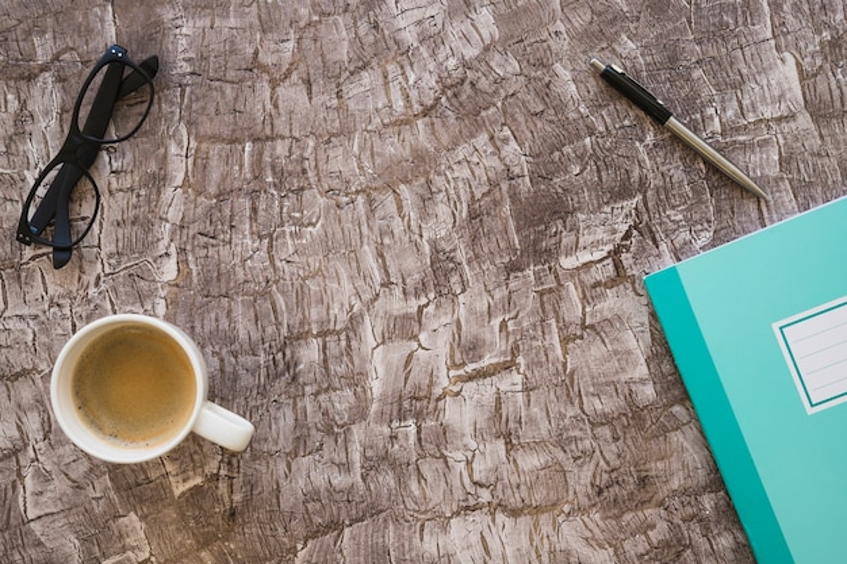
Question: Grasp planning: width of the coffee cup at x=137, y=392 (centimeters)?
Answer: Roughly 8.5 centimeters.

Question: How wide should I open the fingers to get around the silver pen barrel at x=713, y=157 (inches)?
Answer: Roughly 0.3 inches.

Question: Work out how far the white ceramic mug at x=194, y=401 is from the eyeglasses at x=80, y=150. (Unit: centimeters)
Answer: Roughly 16.5 centimeters.

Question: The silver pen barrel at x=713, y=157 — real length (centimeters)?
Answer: Roughly 7.6 centimeters.

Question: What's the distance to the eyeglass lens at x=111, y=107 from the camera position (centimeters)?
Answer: Roughly 69.0 centimeters.

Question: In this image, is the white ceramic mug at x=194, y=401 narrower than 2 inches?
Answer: No.

